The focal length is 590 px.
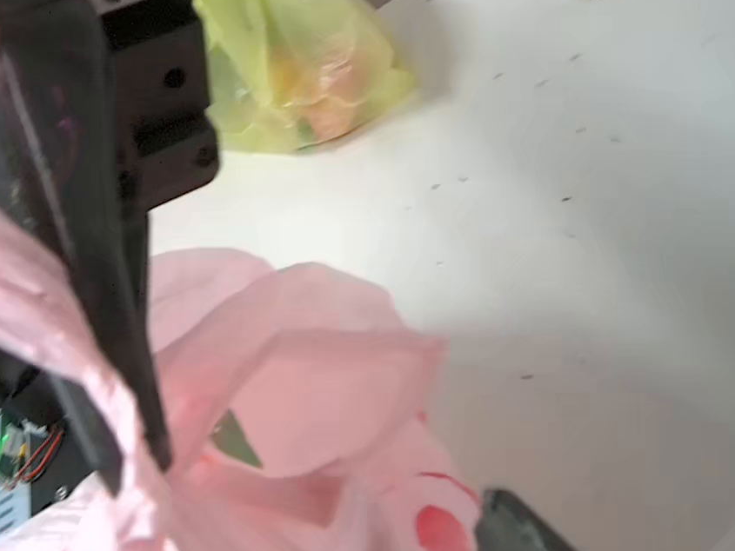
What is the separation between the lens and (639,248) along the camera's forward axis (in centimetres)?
44.6

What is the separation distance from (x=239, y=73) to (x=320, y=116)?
8.8 cm

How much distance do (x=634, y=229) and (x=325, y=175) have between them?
0.801 feet

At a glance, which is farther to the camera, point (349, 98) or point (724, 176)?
point (349, 98)

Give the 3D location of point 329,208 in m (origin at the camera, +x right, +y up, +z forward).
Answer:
(-0.037, 0.058, 0.543)

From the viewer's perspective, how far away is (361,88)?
1.783ft

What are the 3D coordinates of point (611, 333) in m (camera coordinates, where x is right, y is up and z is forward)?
(0.139, -0.028, 0.421)

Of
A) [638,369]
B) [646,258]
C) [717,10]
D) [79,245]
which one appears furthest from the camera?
[717,10]

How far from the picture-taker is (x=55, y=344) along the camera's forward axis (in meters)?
0.083

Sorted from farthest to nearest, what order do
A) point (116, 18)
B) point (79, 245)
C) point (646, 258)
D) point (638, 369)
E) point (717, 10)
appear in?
point (717, 10)
point (646, 258)
point (638, 369)
point (116, 18)
point (79, 245)

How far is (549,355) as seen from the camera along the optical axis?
0.423 metres

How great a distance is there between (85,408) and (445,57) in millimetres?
576

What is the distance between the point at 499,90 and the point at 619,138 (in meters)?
0.109

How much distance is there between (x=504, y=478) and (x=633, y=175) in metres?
0.222

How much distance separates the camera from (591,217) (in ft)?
1.532

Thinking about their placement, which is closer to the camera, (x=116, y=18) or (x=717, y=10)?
(x=116, y=18)

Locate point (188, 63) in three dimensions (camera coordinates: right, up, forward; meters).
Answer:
(-0.046, 0.051, 0.141)

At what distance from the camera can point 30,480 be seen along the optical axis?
46.3 cm

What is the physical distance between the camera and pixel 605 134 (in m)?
0.501

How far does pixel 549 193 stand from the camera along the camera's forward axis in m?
0.487

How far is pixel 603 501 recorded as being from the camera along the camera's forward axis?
1.230 feet

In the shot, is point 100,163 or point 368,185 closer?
point 100,163
